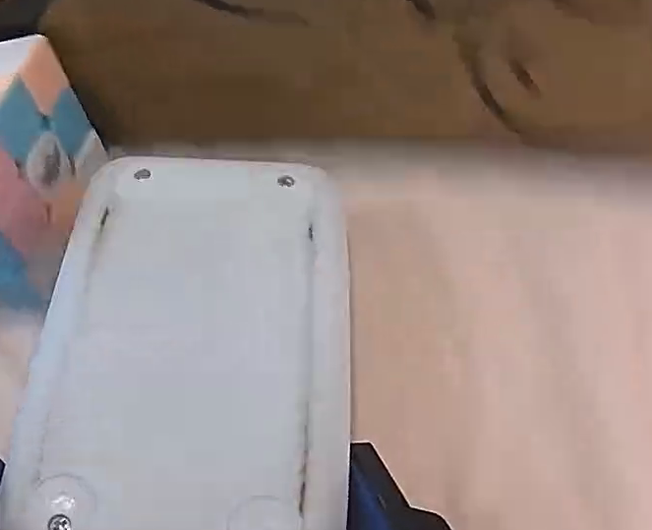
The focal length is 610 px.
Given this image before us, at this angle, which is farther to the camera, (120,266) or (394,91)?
(394,91)

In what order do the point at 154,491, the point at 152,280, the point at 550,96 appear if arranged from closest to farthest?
the point at 154,491 < the point at 152,280 < the point at 550,96

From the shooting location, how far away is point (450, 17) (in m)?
0.14

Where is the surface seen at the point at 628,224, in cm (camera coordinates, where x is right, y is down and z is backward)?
(9.0, -1.2, -16.2)

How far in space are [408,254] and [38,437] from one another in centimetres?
10.6

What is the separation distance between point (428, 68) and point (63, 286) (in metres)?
0.11

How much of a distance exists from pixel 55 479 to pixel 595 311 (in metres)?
0.14

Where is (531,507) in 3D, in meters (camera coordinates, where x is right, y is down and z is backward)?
(0.049, 0.053, -0.125)

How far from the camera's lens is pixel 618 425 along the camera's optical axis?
0.13m

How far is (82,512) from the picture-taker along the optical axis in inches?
3.83

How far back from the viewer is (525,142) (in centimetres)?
17.6

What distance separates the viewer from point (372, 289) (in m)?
0.16

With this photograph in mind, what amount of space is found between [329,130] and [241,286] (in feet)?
0.24

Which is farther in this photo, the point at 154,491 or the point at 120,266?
the point at 120,266

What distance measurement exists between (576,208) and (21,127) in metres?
0.17

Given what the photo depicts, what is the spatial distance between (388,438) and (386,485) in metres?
0.04

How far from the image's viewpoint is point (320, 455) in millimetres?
110

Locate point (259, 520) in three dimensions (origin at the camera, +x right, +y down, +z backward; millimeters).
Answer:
(-10, 46, -101)

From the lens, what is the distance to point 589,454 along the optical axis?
0.423ft

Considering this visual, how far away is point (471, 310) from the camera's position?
15.5cm

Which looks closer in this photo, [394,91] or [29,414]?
[29,414]

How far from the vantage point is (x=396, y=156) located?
0.18 meters

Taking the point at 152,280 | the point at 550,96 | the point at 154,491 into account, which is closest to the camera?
the point at 154,491
